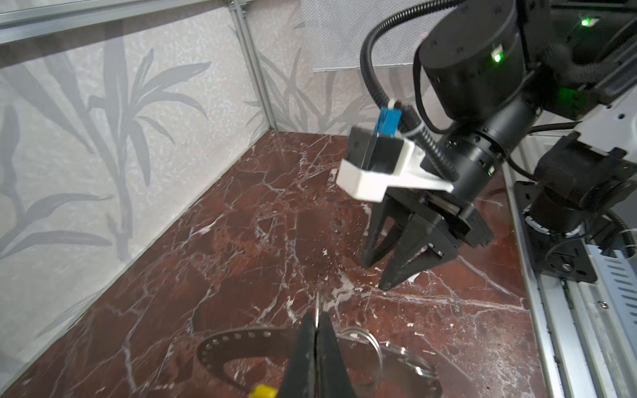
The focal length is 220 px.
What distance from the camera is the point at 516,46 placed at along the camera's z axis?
147 millimetres

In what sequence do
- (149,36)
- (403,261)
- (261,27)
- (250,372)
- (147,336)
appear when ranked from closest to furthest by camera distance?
(403,261), (250,372), (147,336), (149,36), (261,27)

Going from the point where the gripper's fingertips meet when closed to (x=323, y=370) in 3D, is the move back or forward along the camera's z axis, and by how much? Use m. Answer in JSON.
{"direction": "back", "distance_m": 0.030}

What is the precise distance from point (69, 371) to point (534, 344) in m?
0.68

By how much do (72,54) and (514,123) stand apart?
655mm

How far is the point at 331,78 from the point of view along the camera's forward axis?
0.70 m

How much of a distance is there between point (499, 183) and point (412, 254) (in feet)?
1.37

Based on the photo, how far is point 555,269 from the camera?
0.33m

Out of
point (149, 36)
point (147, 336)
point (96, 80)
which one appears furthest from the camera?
point (149, 36)

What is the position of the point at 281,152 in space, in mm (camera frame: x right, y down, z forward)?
(-115, -137, 713)

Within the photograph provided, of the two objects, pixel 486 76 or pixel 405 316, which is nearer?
pixel 486 76

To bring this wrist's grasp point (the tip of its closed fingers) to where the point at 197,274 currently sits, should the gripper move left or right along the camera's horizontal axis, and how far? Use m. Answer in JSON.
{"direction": "left", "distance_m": 0.235}

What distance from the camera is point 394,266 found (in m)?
0.21

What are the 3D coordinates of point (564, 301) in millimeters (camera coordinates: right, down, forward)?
(346, 135, 313)

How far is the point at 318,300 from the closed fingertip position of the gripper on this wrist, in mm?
289

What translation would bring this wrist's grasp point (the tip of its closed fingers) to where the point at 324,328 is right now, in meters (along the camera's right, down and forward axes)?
(0.003, -0.007, -0.013)

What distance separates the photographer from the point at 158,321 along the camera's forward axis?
0.39 m

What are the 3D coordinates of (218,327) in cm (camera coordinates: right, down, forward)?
(-16.1, 19.6, 36.3)

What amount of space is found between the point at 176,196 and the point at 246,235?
0.26 meters

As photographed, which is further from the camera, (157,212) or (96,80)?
(157,212)

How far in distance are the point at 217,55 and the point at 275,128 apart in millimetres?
306

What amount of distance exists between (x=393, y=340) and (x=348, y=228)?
0.20m

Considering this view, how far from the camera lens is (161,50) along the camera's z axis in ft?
1.69

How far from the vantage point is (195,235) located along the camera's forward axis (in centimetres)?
51.6

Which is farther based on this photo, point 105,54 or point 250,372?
point 105,54

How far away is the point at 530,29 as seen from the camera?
15.3 centimetres

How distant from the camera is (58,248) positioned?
1.345ft
